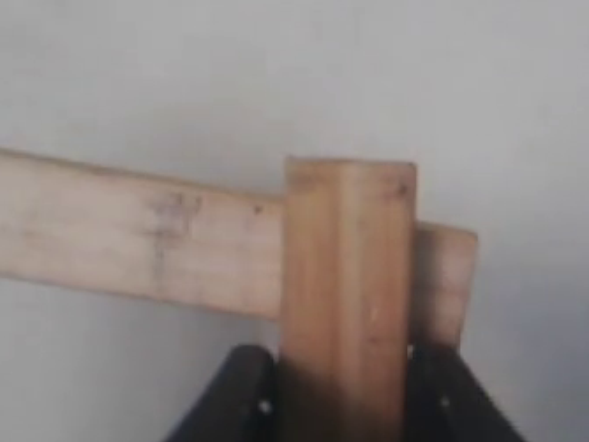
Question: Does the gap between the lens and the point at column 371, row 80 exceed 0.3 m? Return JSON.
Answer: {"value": false}

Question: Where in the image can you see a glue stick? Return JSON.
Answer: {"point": null}

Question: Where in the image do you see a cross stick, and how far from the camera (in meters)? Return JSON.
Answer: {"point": [87, 229], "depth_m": 0.114}

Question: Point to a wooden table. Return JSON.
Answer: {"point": null}

